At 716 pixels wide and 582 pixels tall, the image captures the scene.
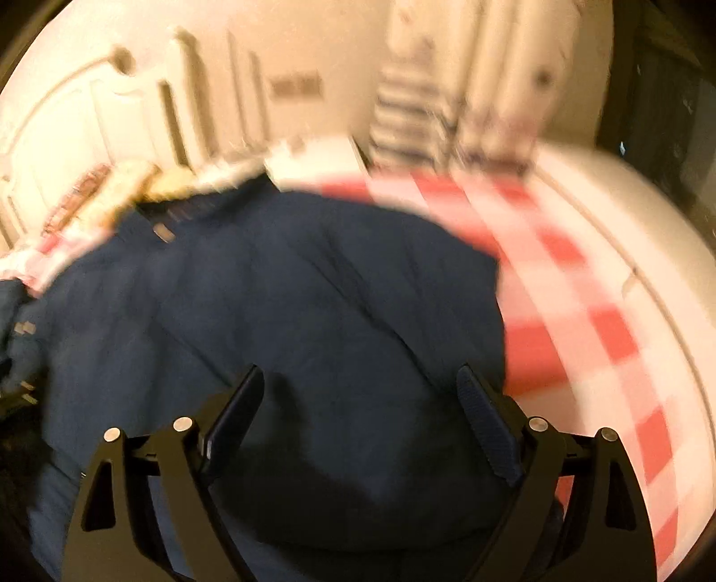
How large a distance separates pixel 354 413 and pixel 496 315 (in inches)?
3.86

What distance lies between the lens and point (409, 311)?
0.145 meters

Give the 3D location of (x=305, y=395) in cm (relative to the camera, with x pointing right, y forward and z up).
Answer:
(-2.5, 12.2, -4.6)

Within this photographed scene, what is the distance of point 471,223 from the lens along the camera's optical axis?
0.251 m

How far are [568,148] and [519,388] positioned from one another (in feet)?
1.484

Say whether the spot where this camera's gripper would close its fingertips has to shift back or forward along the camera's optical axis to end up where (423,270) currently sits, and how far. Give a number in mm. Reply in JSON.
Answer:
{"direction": "forward", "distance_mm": 33}

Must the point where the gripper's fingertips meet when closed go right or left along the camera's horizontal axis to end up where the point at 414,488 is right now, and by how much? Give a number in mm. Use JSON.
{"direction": "right", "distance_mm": 22}

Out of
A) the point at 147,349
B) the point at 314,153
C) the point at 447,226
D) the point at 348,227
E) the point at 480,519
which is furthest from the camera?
the point at 314,153

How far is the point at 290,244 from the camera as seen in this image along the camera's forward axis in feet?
0.606

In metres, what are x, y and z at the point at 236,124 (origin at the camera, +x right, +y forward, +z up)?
(-0.441, 0.782, 0.628)

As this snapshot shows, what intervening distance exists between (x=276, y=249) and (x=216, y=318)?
6.4cm

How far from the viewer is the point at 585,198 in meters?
0.234

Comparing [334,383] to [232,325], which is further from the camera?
[232,325]

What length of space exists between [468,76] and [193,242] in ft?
1.722

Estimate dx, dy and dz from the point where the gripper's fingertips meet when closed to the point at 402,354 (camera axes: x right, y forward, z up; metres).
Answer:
(0.020, 0.002, 0.009)

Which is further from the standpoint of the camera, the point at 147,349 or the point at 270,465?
the point at 147,349

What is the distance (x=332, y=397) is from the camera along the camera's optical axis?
12.1 centimetres

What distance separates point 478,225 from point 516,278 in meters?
0.073

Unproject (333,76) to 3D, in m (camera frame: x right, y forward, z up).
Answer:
(-0.087, 0.718, 0.756)

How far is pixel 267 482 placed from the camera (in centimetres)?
9.4

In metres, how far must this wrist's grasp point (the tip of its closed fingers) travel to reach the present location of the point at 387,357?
0.015

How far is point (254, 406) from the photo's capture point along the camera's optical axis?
100mm

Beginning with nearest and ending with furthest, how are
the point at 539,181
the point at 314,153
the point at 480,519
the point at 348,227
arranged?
the point at 480,519 < the point at 348,227 < the point at 539,181 < the point at 314,153

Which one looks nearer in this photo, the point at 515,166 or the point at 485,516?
the point at 485,516

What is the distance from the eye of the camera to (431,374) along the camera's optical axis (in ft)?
0.408

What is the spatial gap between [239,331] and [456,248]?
0.485ft

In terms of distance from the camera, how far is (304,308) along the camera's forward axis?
15.2 centimetres
